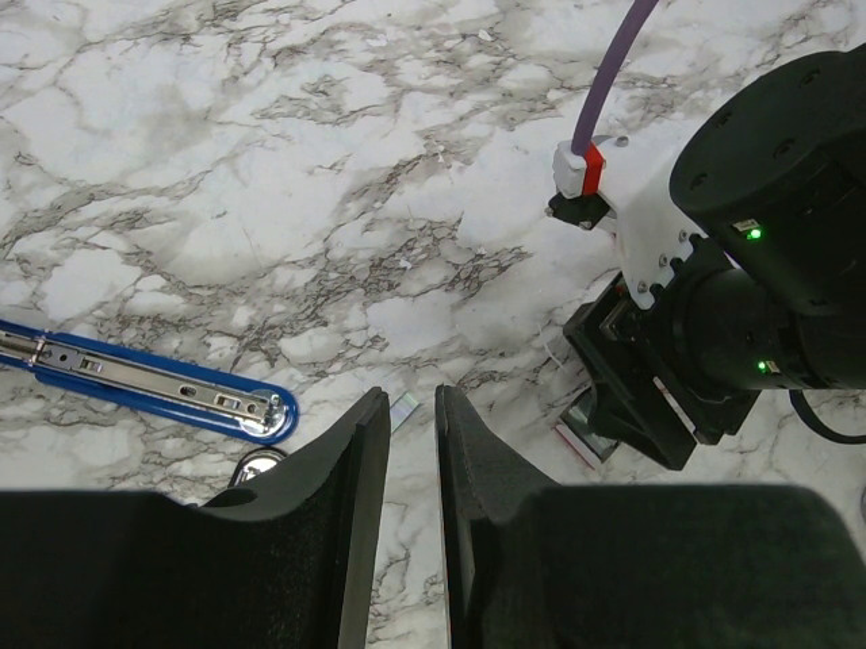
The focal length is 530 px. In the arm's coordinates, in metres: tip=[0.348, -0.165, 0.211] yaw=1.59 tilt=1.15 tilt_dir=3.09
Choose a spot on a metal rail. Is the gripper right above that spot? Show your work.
Metal rail: at (148, 386)
Where the gripper would land: (378, 442)
Gap right in the image: about -0.131 m
Gap up in the image: about 0.030 m
Image right, in the arm's axes = (cos(yaw), sin(yaw)) = (cos(1.59), sin(1.59)) = (-0.019, 1.000)
Image up, in the arm's axes = (-sin(yaw), cos(yaw)) = (-1.000, -0.019)
Move = gap right * image right + gap up * image up = -0.131 * (-0.019, 1.000) + 0.030 * (-1.000, -0.019) = (-0.028, -0.132) m
Goal = tip + move = (0.348, -0.165) + (-0.028, -0.132) = (0.320, -0.297) m
Distance to move = sqrt((-0.028)^2 + (-0.132)^2) = 0.135 m
Lined up (within 0.02 m)? 0.135 >= 0.02, so no
